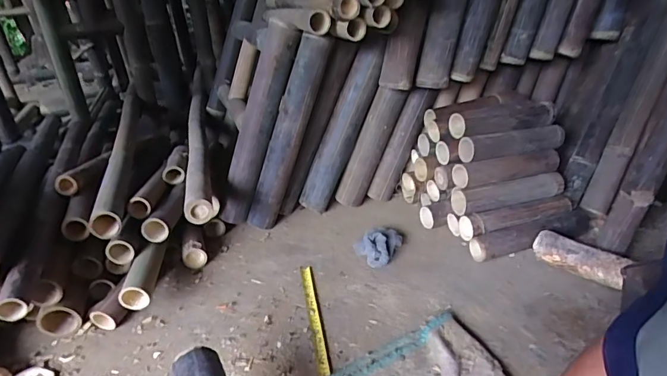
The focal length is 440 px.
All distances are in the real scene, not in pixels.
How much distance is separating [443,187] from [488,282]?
0.792 feet

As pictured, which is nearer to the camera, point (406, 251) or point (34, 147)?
point (406, 251)

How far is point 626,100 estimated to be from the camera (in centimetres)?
103.7

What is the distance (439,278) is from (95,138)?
1.273 metres

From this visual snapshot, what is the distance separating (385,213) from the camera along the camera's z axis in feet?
3.788

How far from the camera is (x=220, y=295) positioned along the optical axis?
0.917 meters

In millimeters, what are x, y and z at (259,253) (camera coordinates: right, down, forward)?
(-172, 151, 1033)

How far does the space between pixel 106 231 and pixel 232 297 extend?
27.3cm

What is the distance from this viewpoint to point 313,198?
1.139 meters

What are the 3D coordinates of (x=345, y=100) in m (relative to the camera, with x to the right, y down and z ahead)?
(0.028, -0.208, 1.061)

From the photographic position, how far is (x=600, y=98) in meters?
1.085

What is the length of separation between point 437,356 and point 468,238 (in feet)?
1.068

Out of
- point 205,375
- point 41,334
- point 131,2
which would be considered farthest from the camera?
point 131,2

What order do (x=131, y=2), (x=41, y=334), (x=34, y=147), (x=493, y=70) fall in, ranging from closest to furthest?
(x=41, y=334)
(x=493, y=70)
(x=34, y=147)
(x=131, y=2)

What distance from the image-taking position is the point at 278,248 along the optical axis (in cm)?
104.3

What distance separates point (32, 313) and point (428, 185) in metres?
0.876

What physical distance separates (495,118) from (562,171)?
0.691ft

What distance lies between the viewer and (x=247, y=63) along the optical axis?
1.285 metres

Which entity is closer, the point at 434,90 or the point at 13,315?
the point at 13,315

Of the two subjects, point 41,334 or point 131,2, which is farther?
point 131,2

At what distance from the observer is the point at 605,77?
109.1 centimetres

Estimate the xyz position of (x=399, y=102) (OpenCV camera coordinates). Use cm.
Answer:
(15.4, -20.0, 104.3)

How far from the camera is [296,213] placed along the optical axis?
1164 mm
